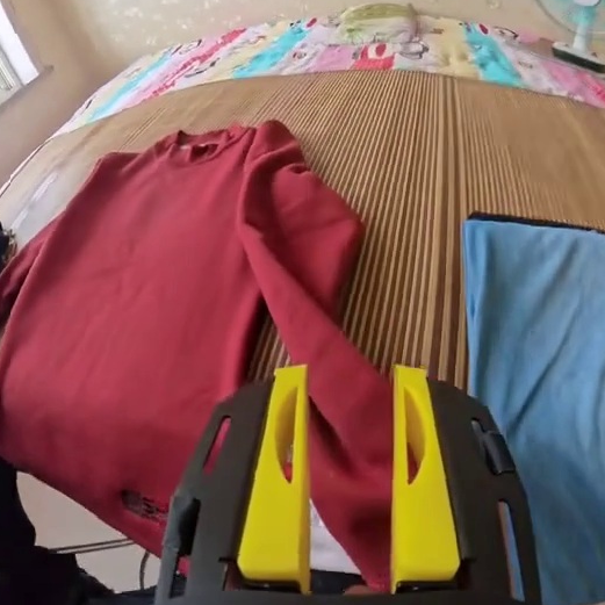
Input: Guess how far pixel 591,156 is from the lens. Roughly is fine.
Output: Its depth is about 575 mm.
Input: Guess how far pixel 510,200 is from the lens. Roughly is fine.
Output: Its depth is about 515 mm.
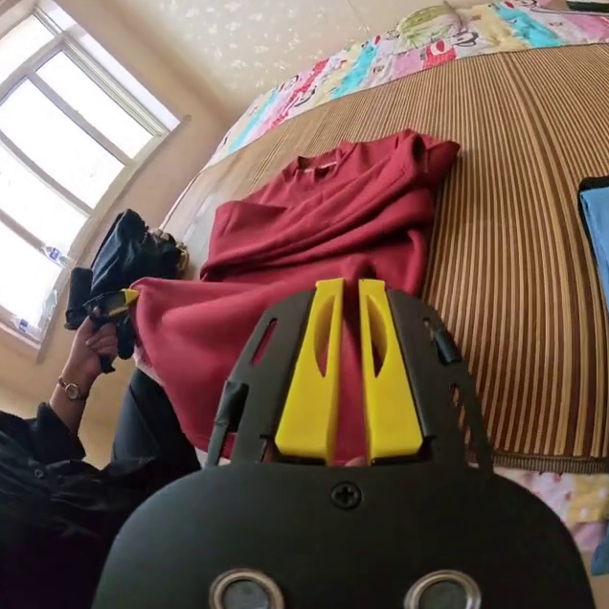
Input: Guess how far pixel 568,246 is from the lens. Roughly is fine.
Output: Its depth is about 252 mm.
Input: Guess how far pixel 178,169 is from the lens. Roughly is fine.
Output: Its depth is about 2320 mm.
